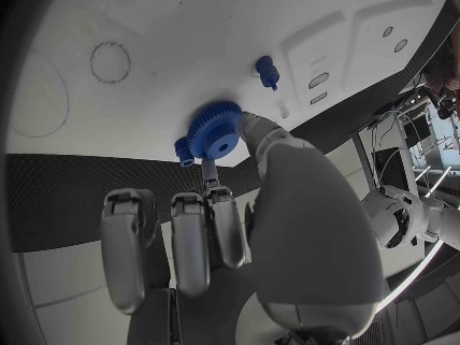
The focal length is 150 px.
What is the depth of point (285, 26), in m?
0.076
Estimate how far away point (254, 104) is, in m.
0.150
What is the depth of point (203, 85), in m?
0.099
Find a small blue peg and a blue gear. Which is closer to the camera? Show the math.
Small blue peg: at (268, 71), depth ≈ 9.9 cm
Blue gear: at (215, 130), depth ≈ 13.0 cm
Compare the depths: 9.9 < 13.0
Closer: small blue peg
